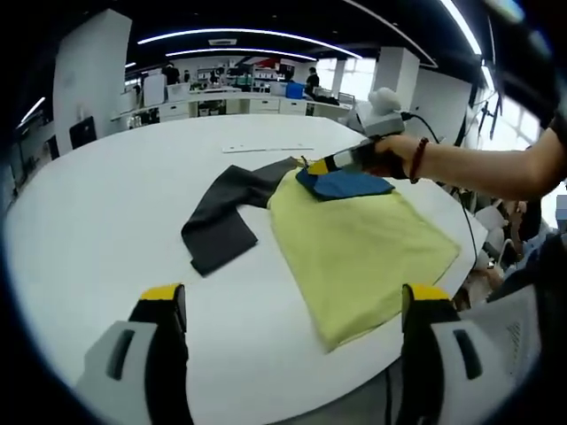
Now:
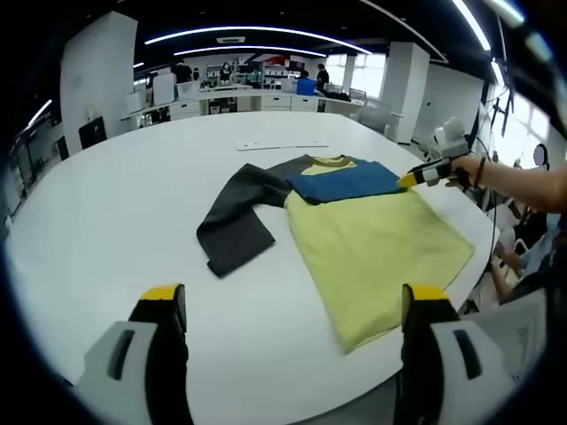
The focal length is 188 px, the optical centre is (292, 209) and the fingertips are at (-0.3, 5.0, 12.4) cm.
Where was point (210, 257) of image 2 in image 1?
[193, 256]
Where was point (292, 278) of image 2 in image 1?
[274, 277]
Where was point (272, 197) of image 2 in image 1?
[256, 198]
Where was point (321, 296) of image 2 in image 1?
[303, 295]
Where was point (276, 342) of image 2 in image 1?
[260, 340]
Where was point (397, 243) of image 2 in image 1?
[380, 243]
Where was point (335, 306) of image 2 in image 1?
[317, 305]
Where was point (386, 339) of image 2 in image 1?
[369, 338]
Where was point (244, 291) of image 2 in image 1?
[227, 289]
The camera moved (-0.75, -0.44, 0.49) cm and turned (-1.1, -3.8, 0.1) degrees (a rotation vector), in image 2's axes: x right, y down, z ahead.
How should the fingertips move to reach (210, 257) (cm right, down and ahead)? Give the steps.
In image 1: (193, 256)
Lens distortion: too large to triangulate
Depth ≈ 22.2 cm
Right of the camera ≈ -10.7 cm
Down from the camera ≈ 6.3 cm
Offset = (right, down, depth) − fingertips = (-10.7, 6.3, 22.2) − (-0.3, 5.0, 12.4) = (-10.4, 1.3, 9.8) cm
Would the fingertips close on that exact spot? no
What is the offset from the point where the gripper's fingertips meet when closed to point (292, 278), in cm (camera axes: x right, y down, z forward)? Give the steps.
In image 1: (274, 277)
Lens distortion: small
Corrected for the turn = (274, 277) rotated by (1.1, 3.8, -0.1) degrees = (287, 273)
Shift in x = 287 − 292 = -5 px, too small to triangulate
Depth ≈ 21.7 cm
Right of the camera ≈ 0.0 cm
Down from the camera ≈ 8.4 cm
Offset = (right, down, depth) − fingertips = (0.0, 8.4, 21.7) − (-0.3, 5.0, 12.4) = (0.3, 3.4, 9.3) cm
Would the fingertips close on that exact spot? no
